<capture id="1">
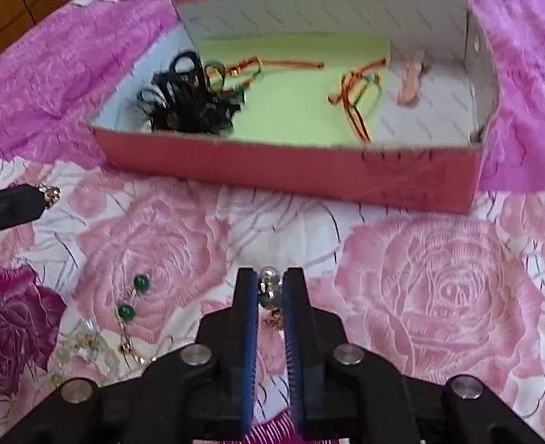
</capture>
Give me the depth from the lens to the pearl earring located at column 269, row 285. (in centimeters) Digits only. 12.0
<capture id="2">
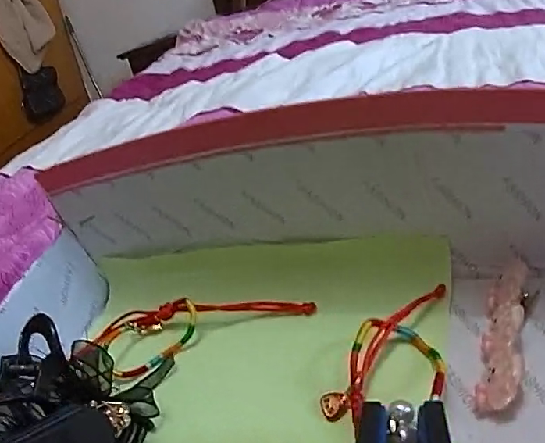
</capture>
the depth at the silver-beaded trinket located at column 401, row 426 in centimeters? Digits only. 10.6
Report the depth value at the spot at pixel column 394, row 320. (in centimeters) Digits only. 17.1
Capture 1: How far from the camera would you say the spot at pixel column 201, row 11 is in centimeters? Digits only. 32.1
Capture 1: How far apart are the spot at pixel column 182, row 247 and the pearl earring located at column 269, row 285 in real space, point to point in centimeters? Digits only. 12.8
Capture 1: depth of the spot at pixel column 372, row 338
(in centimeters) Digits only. 17.0
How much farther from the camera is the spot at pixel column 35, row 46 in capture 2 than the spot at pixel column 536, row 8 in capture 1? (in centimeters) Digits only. 165.5
